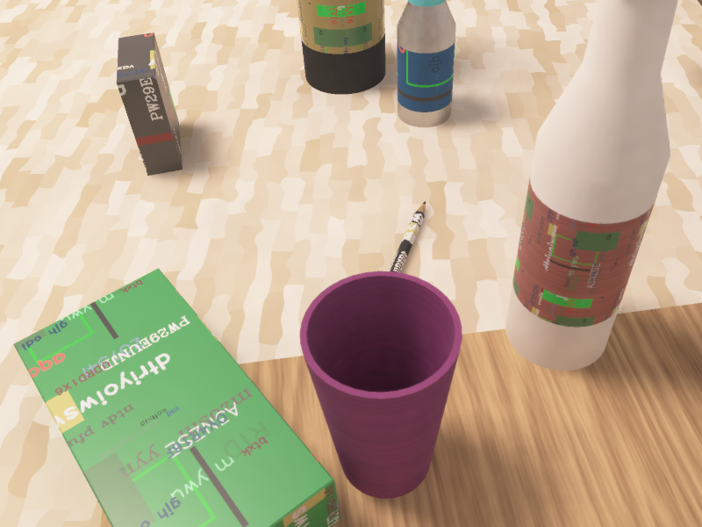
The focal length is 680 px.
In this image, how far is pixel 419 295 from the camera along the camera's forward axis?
1.021 feet

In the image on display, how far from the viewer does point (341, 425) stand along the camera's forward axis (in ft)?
0.98

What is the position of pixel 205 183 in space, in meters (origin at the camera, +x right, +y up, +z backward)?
(-0.115, 0.063, -0.540)

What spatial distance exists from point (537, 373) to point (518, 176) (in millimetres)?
183

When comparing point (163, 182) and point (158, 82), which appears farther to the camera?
point (163, 182)

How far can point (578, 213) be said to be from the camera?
0.32 meters

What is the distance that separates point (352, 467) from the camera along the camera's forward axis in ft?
1.09

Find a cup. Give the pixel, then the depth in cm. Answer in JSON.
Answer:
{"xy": [382, 355], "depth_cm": 34.6}

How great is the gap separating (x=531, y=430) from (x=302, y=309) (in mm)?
159

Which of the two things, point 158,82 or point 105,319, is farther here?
point 158,82

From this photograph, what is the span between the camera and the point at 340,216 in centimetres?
50.3

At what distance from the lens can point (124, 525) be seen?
303mm

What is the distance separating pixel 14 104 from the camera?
639mm

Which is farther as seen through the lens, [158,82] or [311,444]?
[158,82]

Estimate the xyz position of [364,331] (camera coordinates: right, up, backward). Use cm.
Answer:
(0.7, -3.3, -33.3)

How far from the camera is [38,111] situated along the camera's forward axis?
62.9 centimetres

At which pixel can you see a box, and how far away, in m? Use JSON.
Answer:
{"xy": [171, 418], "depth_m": 0.340}

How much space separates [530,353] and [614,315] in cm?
5.2

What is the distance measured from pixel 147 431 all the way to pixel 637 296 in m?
0.30
